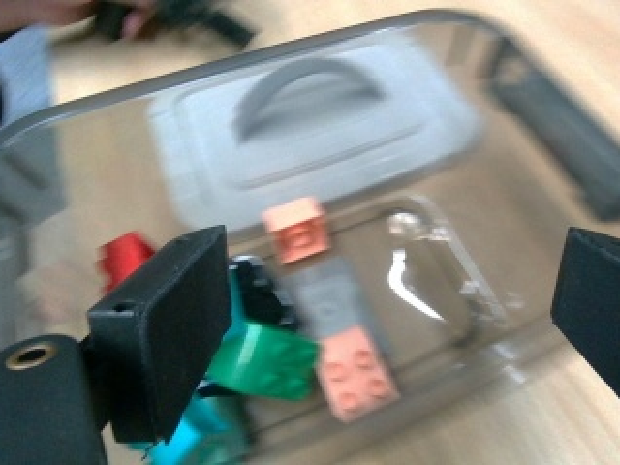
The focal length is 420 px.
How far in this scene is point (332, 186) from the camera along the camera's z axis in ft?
0.997

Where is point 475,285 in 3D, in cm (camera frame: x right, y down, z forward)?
(10.7, 3.4, 26.2)

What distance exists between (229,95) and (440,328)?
250mm

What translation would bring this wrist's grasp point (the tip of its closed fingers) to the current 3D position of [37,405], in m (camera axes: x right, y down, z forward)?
(-0.052, 0.015, -0.057)

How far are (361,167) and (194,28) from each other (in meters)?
0.189

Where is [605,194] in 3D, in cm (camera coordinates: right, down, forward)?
(11.7, -1.5, 15.5)

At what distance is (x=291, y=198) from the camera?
300 mm

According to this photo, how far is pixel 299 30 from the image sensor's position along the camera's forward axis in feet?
1.342

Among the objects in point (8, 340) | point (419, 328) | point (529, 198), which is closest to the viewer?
point (8, 340)

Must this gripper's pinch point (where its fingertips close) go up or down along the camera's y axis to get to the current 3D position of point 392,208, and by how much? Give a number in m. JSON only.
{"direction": "up", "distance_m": 0.024}

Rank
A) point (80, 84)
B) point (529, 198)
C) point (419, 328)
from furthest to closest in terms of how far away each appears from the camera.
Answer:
point (80, 84)
point (529, 198)
point (419, 328)

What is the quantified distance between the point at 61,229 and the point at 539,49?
0.429 m

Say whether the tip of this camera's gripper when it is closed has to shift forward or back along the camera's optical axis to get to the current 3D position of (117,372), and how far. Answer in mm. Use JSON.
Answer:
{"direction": "back", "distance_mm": 45}

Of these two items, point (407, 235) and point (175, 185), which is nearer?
point (407, 235)

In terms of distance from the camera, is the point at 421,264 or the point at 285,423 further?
the point at 421,264

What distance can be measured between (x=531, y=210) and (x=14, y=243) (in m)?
0.296

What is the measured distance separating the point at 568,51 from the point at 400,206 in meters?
0.247

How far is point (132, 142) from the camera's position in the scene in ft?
1.130

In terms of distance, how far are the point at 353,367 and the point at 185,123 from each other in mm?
236

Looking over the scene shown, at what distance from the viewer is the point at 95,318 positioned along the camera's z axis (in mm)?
63

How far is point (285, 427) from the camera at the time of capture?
0.754 feet

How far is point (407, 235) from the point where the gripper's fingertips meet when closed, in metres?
0.179

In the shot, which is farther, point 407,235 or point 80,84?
point 80,84

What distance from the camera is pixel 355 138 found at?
325mm

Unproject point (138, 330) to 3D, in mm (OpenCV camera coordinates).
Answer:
(-25, 14, 63)

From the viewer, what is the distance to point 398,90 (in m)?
0.351

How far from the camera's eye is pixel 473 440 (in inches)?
8.59
